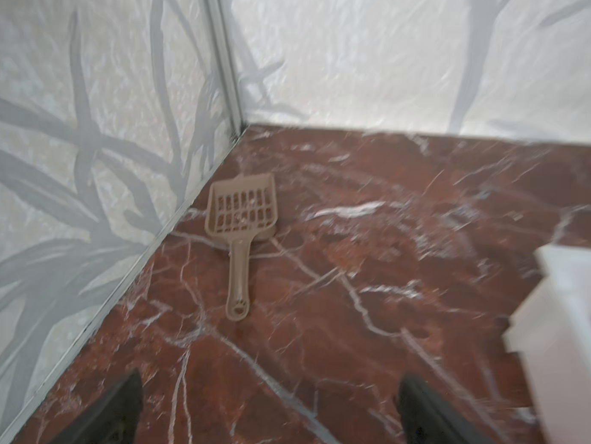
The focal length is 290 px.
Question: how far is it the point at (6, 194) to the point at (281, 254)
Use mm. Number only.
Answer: 273

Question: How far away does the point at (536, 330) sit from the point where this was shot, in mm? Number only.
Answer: 216

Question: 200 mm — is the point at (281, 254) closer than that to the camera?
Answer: no

